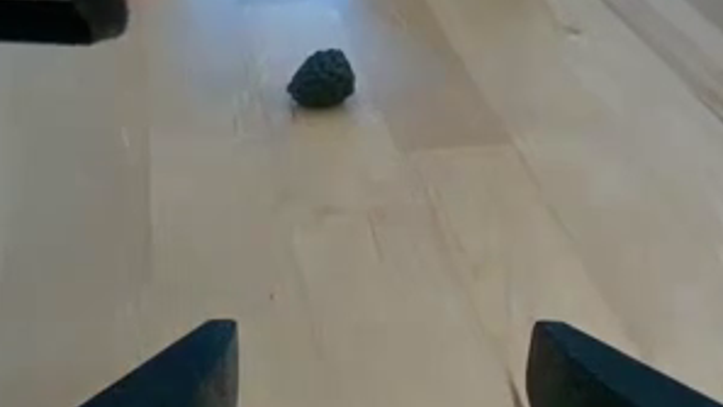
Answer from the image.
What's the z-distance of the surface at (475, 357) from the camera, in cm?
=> 23.3 centimeters
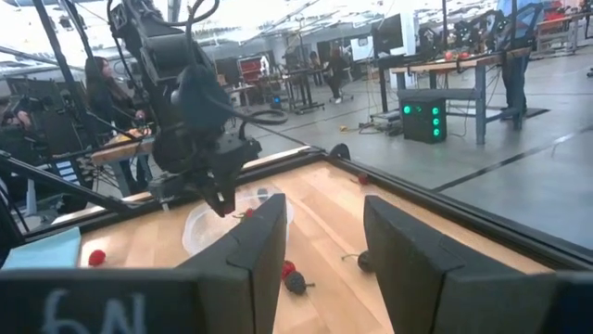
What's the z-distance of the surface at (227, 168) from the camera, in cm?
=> 42.4 centimeters
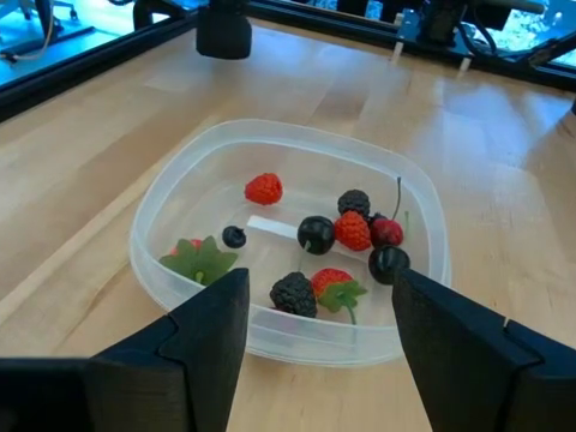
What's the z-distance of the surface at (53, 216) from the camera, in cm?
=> 25.3 centimeters
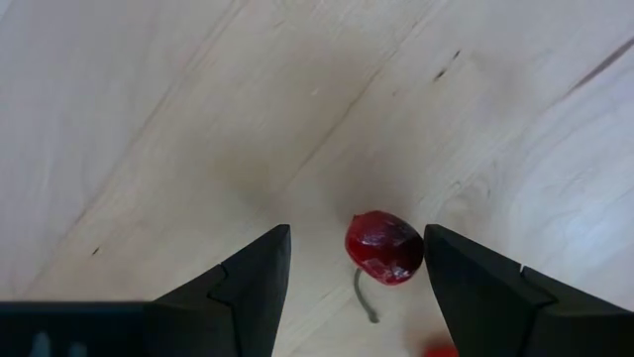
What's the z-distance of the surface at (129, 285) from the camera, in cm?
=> 11.6 centimeters
